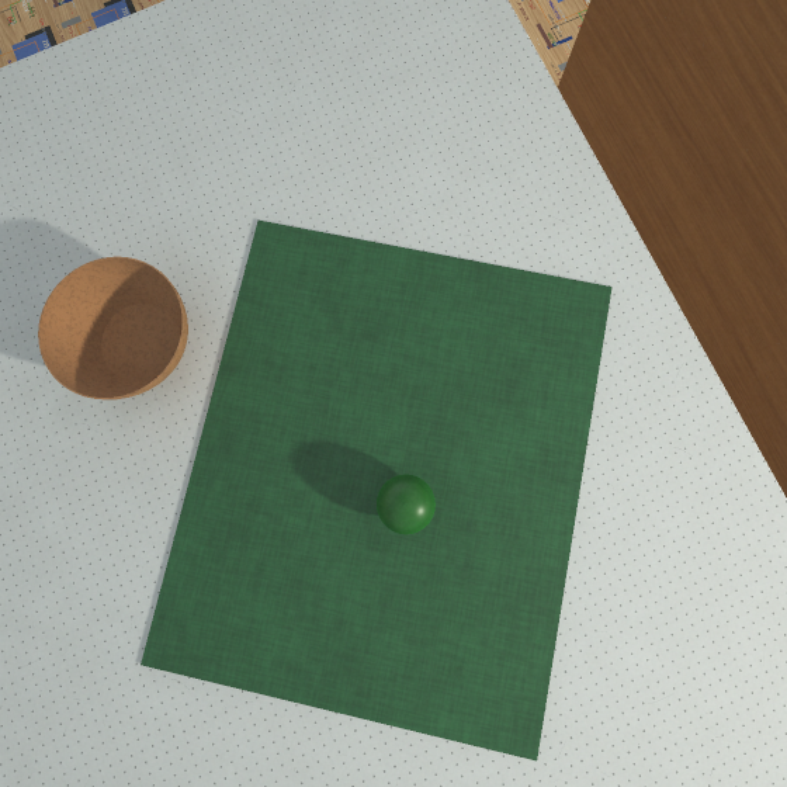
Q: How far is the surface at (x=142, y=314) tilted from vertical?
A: Approximately 90°.
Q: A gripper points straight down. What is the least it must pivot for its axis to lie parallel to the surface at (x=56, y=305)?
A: Approximately 12°.
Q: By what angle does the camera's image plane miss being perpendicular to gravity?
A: Approximately 9°.
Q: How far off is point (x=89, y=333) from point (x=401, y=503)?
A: Approximately 11.2 inches.
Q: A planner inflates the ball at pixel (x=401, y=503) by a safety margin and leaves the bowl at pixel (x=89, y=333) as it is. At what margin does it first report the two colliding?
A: Approximately 6.9 inches.
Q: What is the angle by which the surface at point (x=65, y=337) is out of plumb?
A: Approximately 24°.
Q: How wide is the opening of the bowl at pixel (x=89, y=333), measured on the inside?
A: Approximately 4.1 inches.
